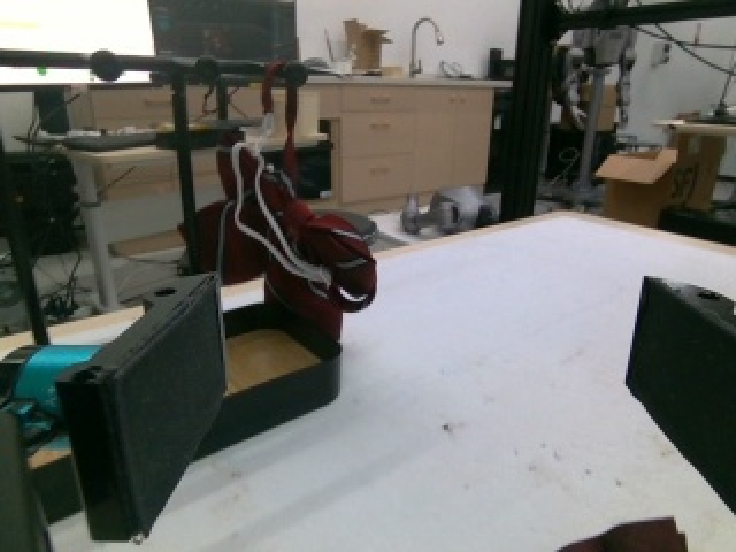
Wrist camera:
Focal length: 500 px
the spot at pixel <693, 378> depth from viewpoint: 8 centimetres.
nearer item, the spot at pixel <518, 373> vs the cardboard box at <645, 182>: The spot at pixel <518, 373>.
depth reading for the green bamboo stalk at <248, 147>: Green bamboo stalk not found.
